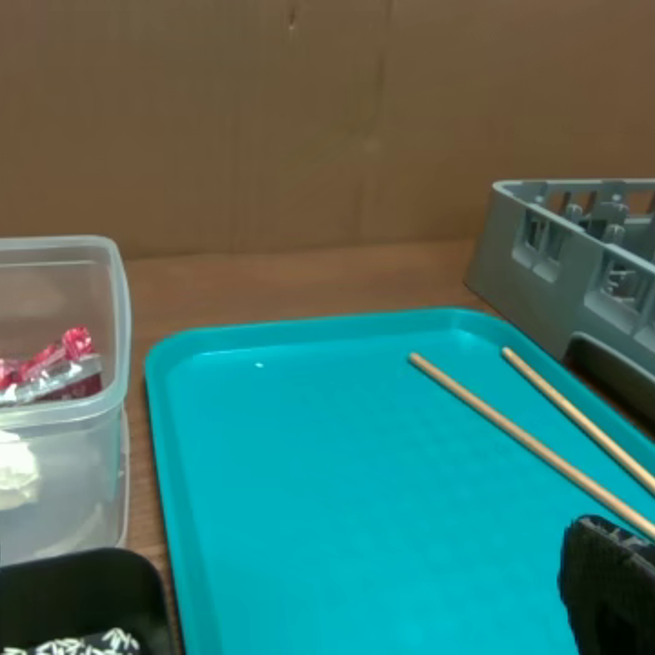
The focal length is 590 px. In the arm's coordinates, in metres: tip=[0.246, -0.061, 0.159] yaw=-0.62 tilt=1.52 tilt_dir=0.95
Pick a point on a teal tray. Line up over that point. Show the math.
Teal tray: at (366, 517)
Spot straight below the gripper: below the picture
Offset right in the picture ≈ 0.058 m
Offset up in the picture ≈ 0.165 m
Picture right, in the arm's axes = (cos(yaw), sin(yaw)) = (cos(-0.62), sin(-0.62)) = (0.814, -0.581)
Picture up, in the arm's axes = (-sin(yaw), cos(yaw)) = (0.581, 0.814)
Move = offset right * picture right + offset up * picture up = 0.058 * (0.814, -0.581) + 0.165 * (0.581, 0.814) = (0.143, 0.101) m
New position = tip + move = (0.246, -0.061) + (0.143, 0.101) = (0.389, 0.040) m
Length of the move = sqrt(0.143^2 + 0.101^2) = 0.175 m
Lined up already (within 0.02 m)? 0.175 >= 0.02, so no
